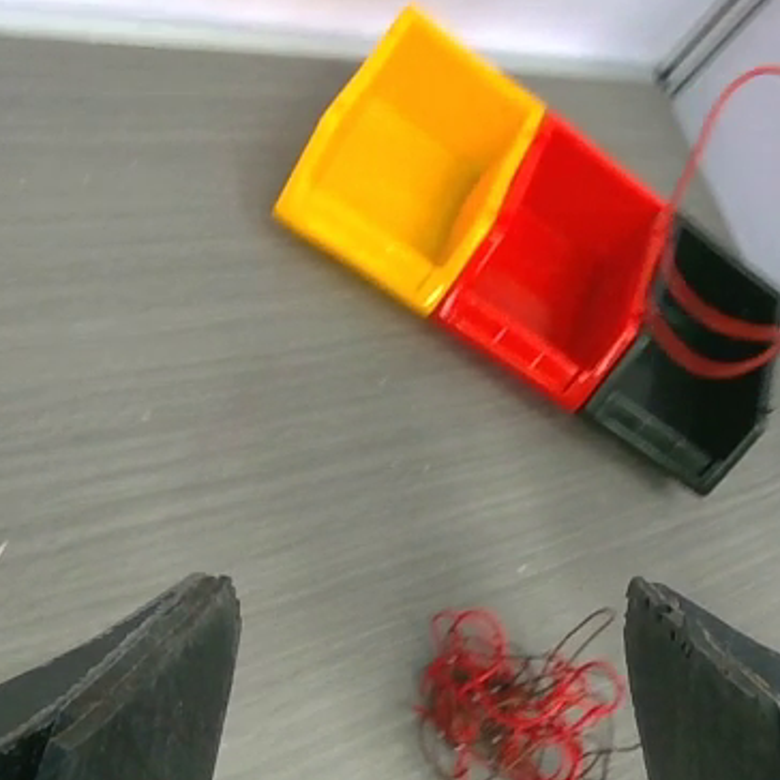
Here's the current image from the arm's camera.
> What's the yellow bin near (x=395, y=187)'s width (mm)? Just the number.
122
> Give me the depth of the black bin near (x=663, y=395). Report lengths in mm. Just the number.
670
